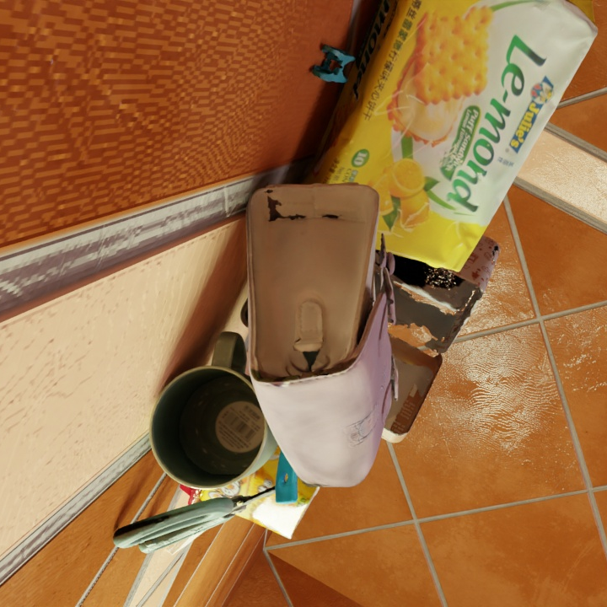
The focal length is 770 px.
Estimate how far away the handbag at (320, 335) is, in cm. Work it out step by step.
Edges: (314, 183), (322, 486)
Actual size ≈ 21.1 cm
Size in the image = √((322 - 314)² + (486 - 183)²) = 303 px
Distance = focal length · actual size / size in the image = 770 · 21.1 / 303 = 53.6 cm
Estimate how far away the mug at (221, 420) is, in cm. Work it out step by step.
Edges: (219, 336), (261, 467)
Actual size ≈ 10.3 cm
Size in the image = √((261 - 219)² + (467 - 336)²) = 138 px
Distance = focal length · actual size / size in the image = 770 · 10.3 / 138 = 57.5 cm
